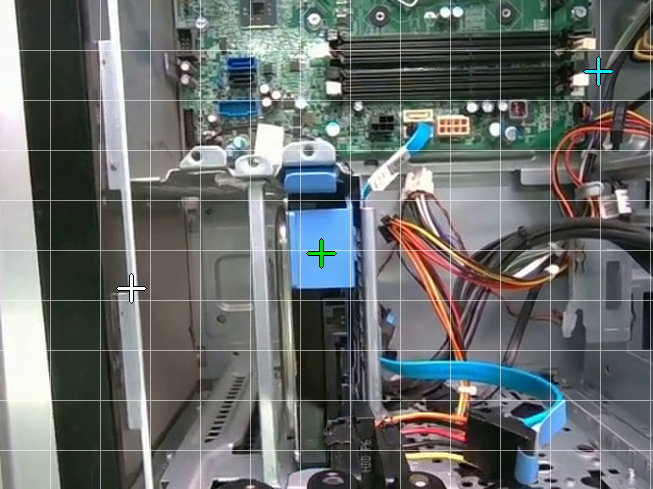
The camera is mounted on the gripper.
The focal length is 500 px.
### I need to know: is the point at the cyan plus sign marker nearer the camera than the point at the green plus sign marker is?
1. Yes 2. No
2. No

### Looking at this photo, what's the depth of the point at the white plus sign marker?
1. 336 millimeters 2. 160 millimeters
2. 160 millimeters

